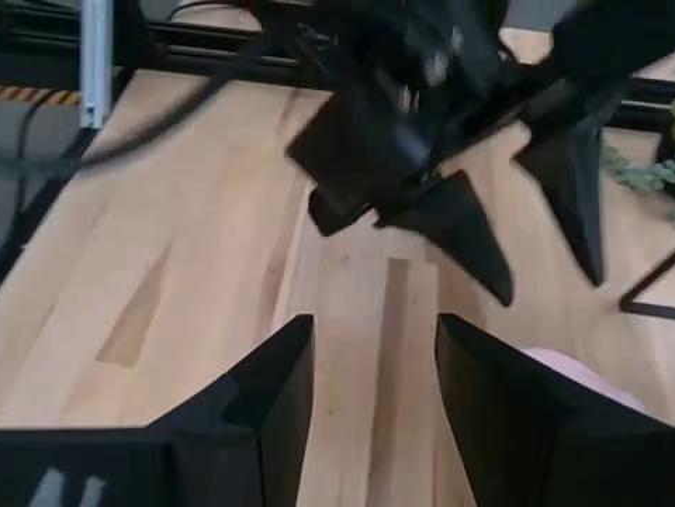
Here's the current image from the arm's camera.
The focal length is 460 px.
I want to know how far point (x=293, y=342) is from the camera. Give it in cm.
About 8.7 cm from the camera.

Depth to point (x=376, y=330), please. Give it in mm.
Somewhere near 370 mm.

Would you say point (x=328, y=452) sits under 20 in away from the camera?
yes

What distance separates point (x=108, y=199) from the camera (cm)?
It's roughly 43.2 cm from the lens.

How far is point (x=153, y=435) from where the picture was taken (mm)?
35 mm.

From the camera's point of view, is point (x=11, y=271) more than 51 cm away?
no

